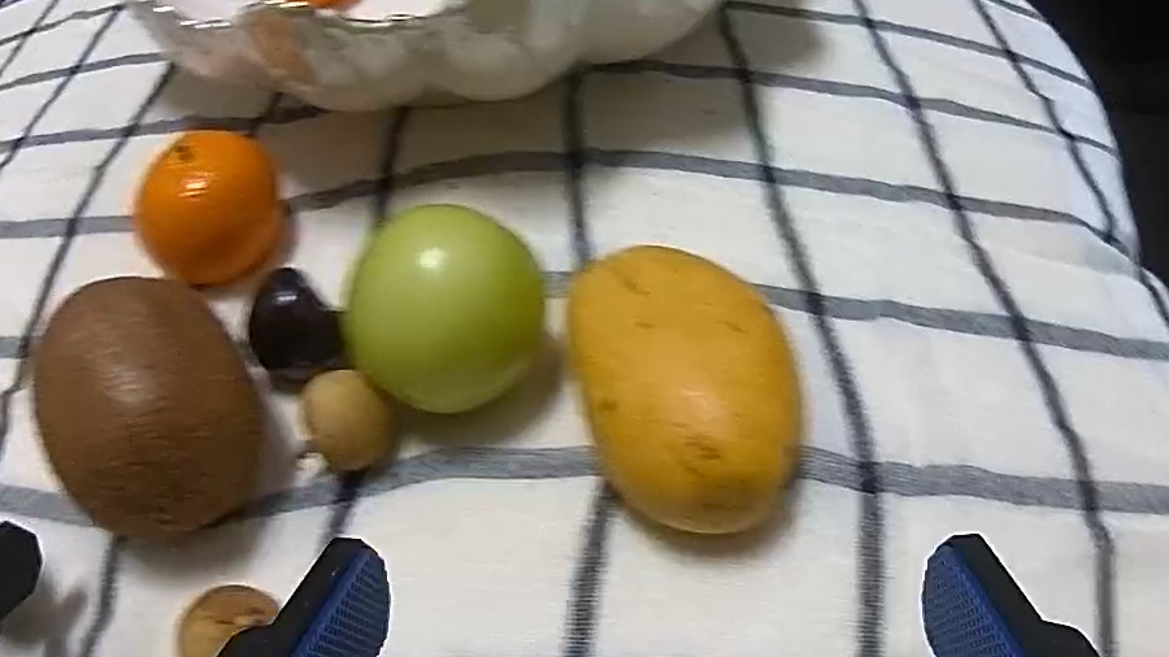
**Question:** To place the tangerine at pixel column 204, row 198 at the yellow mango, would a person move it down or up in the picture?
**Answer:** down

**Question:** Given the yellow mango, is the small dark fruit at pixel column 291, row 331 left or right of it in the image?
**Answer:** left

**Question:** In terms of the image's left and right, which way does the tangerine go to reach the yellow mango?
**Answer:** right

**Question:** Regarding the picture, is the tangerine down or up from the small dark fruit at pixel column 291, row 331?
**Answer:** up

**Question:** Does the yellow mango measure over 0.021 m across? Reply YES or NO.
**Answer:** YES

